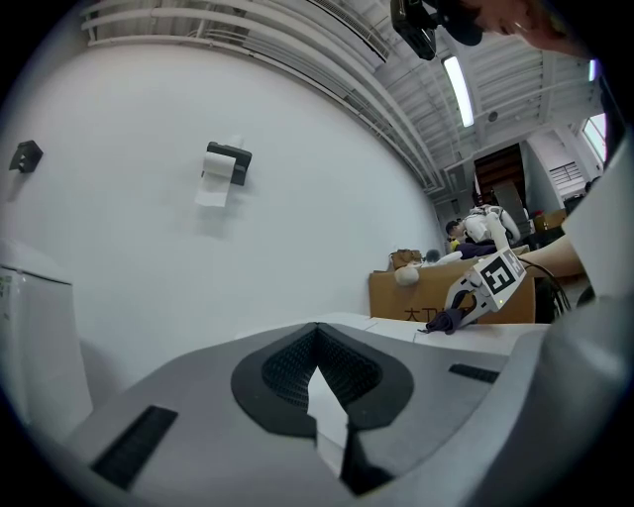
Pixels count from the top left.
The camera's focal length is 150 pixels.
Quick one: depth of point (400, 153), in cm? 178.6
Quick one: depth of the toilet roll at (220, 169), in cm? 40.2
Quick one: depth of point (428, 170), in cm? 207.6
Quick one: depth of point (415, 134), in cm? 155.0
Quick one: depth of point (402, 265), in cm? 95.2
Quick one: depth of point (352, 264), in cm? 79.2
